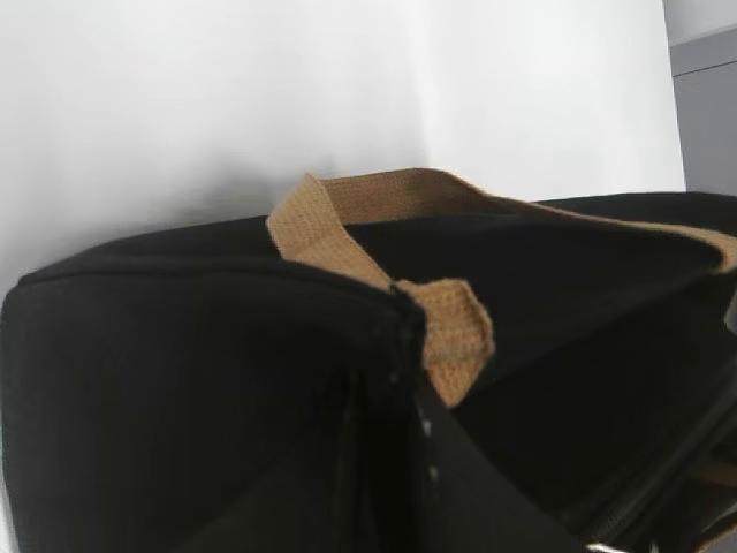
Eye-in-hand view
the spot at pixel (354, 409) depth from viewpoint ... 9.6 cm
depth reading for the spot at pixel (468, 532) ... 6.5 cm
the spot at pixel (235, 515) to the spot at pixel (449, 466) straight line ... 3.0 cm
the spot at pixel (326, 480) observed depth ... 7.7 cm
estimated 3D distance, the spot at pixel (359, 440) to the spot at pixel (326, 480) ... 1.5 cm
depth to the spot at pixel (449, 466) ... 8.1 cm
